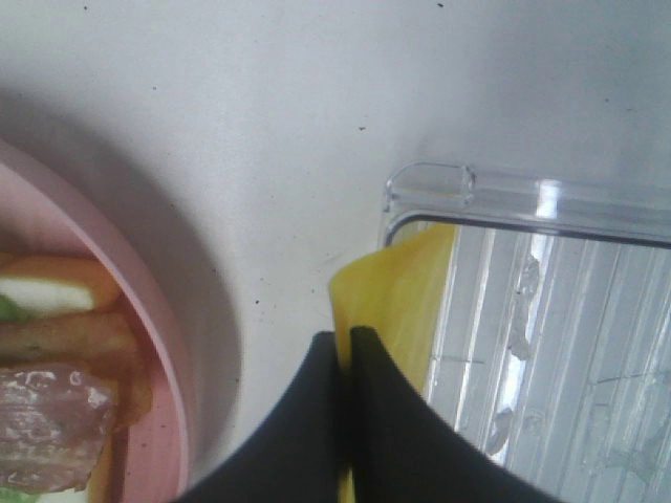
> Please compute the straight-line distance between the spot at (533, 480) and the spot at (281, 436). Use centimeters. Use a full sentence.
distance from the spot at (533, 480) to the spot at (281, 436) is roughly 17 centimeters
> Estimate depth: the spot at (111, 463). Use centimeters. Use a full sentence.
The distance from the camera to the spot at (111, 463) is 20 centimeters.
> Tell me how far it is between the spot at (644, 30) and the spot at (111, 463). Use centimeters. Use a full sentence.
The distance separating the spot at (644, 30) and the spot at (111, 463) is roughly 24 centimeters.
> Tell me the distance from the viewpoint to the spot at (495, 205). Use centimeters. Use a full sentence.
The depth of the spot at (495, 205) is 18 centimeters.
> Is the spot at (533, 480) further away from the camera than the spot at (346, 112)? (Y/N)
Y.
> what is distance of the spot at (281, 436) to the camera
Use centimeters. Use a full sentence.
The camera depth at the spot at (281, 436) is 8 centimeters.
> Depth of the spot at (644, 30) from the viewer, in centimeters? Use a full sentence.
From the viewpoint of this photo, the spot at (644, 30) is 16 centimeters away.
> The spot at (121, 96) — depth, in centimeters? Use a full sentence.
The camera depth at the spot at (121, 96) is 18 centimeters.
